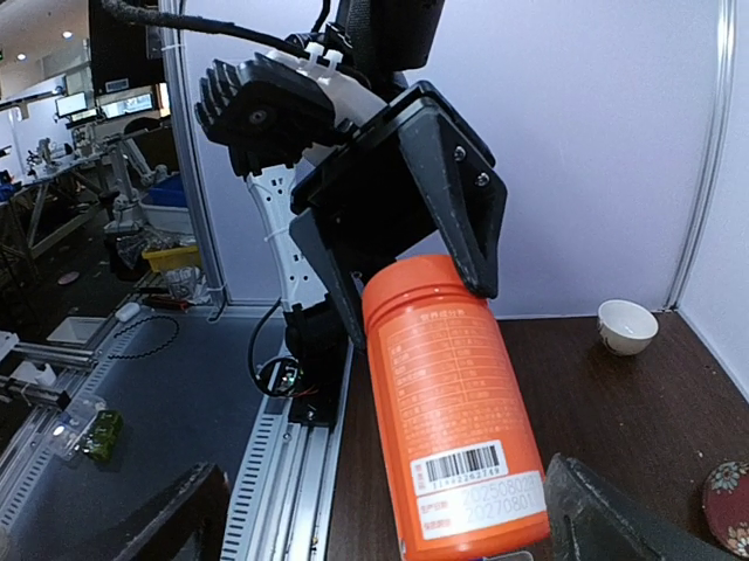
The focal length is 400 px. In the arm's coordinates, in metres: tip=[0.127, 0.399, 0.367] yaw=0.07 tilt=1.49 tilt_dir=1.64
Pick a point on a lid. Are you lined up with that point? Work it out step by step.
Lid: at (423, 271)
Going straight down, the gripper lands at: (387, 525)
Gap right in the image ≈ 0.014 m
Gap up in the image ≈ 0.068 m
Image right, in the arm's axes = (cos(yaw), sin(yaw)) = (cos(0.07), sin(0.07)) = (0.998, 0.070)
Image up, in the arm's axes = (-sin(yaw), cos(yaw)) = (-0.070, 0.998)
Move = gap right × image right + gap up × image up = 0.014 × (0.998, 0.070) + 0.068 × (-0.070, 0.998) = (0.009, 0.069) m
Target = tip + move = (0.127, 0.399) + (0.009, 0.069) = (0.136, 0.468) m
Distance to move = √(0.009² + 0.069²) = 0.070 m
Lined up (within 0.02 m)? 0.070 ≥ 0.02, so no
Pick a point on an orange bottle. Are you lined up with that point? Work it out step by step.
Orange bottle: at (459, 444)
Going straight down, the gripper lands at: (387, 525)
Gap right in the image ≈ 0.021 m
Gap up in the image ≈ 0.014 m
Image right, in the arm's axes = (cos(yaw), sin(yaw)) = (cos(0.07), sin(0.07)) = (0.998, 0.070)
Image up, in the arm's axes = (-sin(yaw), cos(yaw)) = (-0.070, 0.998)
Move = gap right × image right + gap up × image up = 0.021 × (0.998, 0.070) + 0.014 × (-0.070, 0.998) = (0.020, 0.015) m
Target = tip + move = (0.127, 0.399) + (0.020, 0.015) = (0.147, 0.414) m
Distance to move = √(0.020² + 0.015²) = 0.025 m
Lined up (within 0.02 m)? 0.025 ≥ 0.02, so no
